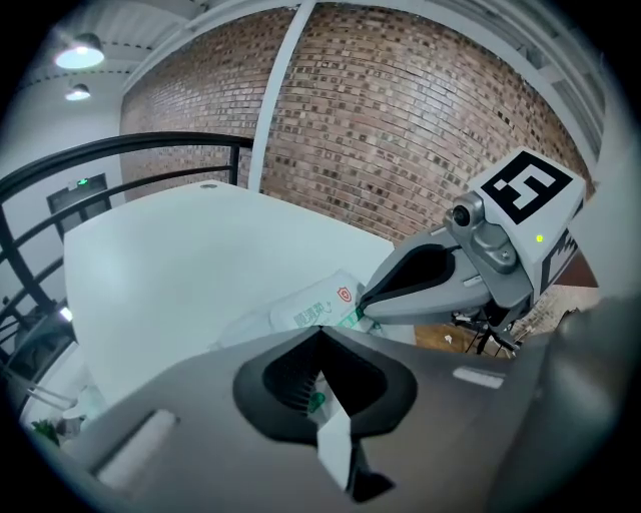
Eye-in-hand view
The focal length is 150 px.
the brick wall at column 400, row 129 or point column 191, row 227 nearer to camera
Point column 191, row 227 sits closer.
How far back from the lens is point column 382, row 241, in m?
Around 0.482 metres.
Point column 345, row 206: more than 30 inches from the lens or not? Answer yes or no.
yes
